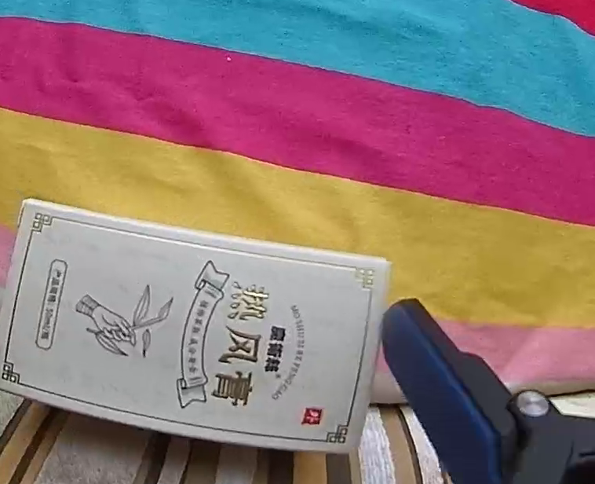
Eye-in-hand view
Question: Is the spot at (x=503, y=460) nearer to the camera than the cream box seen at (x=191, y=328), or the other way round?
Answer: the spot at (x=503, y=460)

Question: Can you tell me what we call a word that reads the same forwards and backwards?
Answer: A word that reads the same in both directions is called a palindrome.

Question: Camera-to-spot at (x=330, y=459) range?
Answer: 14.5 centimeters

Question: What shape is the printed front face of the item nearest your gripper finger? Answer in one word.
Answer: Rectangular

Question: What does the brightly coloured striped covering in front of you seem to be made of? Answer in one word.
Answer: Fabric

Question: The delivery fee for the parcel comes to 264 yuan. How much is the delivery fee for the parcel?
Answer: The delivery fee is 264 yuan.

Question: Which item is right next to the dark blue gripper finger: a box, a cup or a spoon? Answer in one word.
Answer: Box

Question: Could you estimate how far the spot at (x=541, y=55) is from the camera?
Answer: 20.3 centimeters

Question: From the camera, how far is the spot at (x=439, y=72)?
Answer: 19.0 centimeters

